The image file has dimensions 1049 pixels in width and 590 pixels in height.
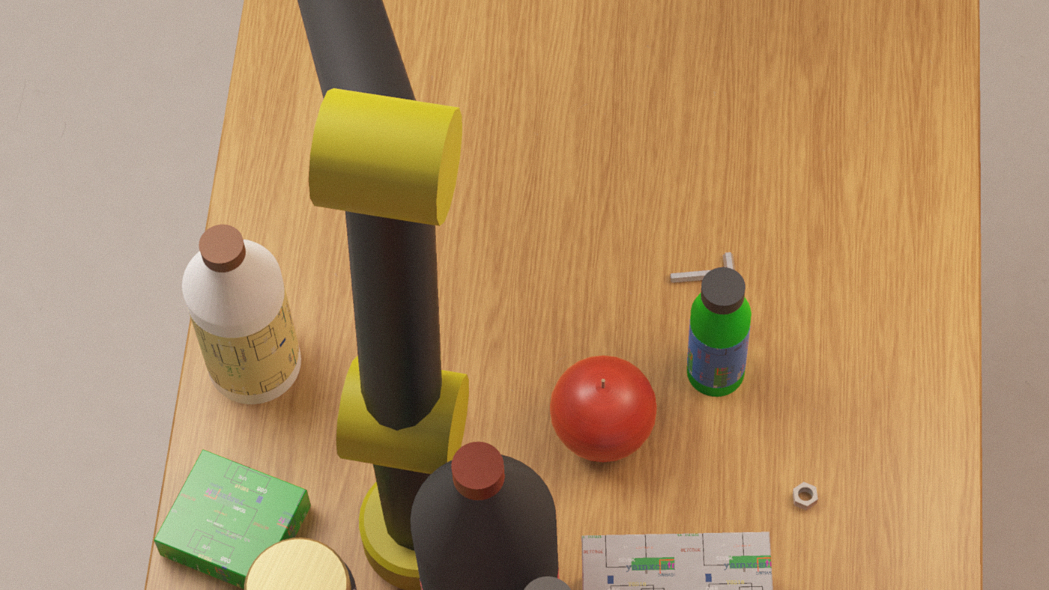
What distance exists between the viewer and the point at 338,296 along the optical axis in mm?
1800

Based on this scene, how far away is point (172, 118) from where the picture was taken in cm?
264.9

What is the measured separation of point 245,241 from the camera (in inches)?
65.71

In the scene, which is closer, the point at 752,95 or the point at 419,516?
the point at 419,516

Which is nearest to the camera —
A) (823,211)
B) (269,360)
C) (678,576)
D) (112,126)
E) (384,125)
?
(384,125)

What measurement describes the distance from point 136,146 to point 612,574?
1.185 metres

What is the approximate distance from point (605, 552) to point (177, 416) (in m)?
0.346

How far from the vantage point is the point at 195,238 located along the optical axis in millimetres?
2577

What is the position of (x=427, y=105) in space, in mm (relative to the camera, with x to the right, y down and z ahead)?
(-53, -103, 1319)

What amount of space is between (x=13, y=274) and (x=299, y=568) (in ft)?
3.551

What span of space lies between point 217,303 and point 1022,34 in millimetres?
1308

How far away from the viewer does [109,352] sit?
8.250ft

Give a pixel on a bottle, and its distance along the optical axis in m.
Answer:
(718,334), 1.669 m

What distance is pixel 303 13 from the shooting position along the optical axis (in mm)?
1477

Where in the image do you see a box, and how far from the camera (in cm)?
(229, 517), 168.6 cm

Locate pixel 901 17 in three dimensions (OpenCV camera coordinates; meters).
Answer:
(0.296, -0.218, 1.904)

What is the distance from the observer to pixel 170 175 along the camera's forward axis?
2615mm

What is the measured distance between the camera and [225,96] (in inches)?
104.78

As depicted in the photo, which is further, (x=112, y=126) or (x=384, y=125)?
(x=112, y=126)
